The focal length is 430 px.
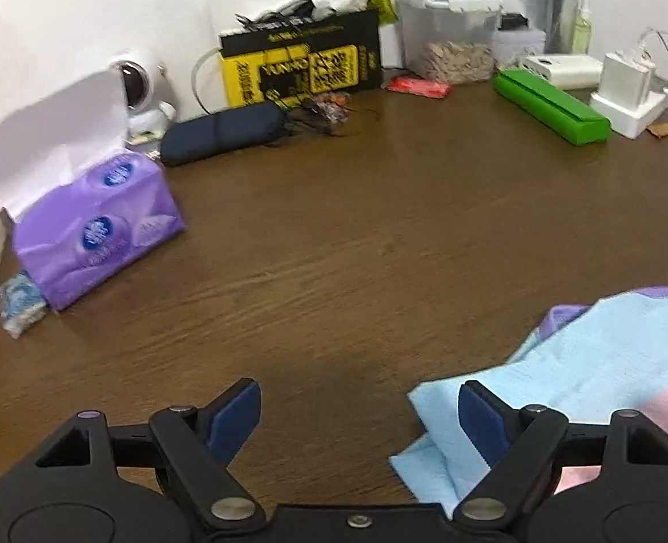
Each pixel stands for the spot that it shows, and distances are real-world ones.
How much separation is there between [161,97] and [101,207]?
9.34 inches

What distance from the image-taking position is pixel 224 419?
11.2cm

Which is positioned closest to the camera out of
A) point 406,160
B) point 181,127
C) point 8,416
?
point 8,416

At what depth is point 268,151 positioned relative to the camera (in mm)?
430

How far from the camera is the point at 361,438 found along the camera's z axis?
21.1cm

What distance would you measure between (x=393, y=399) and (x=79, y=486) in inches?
7.36

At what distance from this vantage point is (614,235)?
0.291 meters

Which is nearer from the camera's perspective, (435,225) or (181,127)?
(435,225)

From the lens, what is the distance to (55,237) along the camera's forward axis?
0.879 ft

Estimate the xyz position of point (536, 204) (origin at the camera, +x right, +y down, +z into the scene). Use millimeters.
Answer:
(169, -57, 326)

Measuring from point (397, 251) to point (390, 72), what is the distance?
36.5cm

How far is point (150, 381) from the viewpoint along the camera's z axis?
248 mm

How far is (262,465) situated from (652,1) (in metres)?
0.999

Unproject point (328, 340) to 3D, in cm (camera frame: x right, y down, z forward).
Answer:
(-0.4, 4.2, 25.7)

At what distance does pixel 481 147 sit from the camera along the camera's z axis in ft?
1.298

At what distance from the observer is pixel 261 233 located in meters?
0.335

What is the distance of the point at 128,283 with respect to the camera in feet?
1.030

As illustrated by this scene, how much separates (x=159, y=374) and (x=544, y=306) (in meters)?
0.253

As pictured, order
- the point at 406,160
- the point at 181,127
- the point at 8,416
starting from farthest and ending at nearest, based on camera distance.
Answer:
the point at 181,127 → the point at 406,160 → the point at 8,416

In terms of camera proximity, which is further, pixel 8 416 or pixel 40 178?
pixel 40 178

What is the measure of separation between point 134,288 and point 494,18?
1.676ft

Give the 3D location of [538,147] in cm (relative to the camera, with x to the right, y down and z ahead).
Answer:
(20.8, -13.0, 39.0)

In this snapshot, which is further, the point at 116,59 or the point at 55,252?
the point at 116,59
